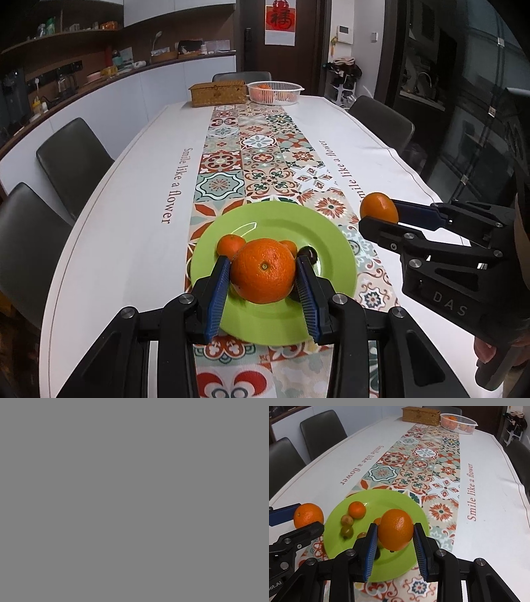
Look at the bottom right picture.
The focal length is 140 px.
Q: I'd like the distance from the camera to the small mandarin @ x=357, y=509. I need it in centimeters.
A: 28.2 centimeters.
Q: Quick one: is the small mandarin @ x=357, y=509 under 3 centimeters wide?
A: Nope.
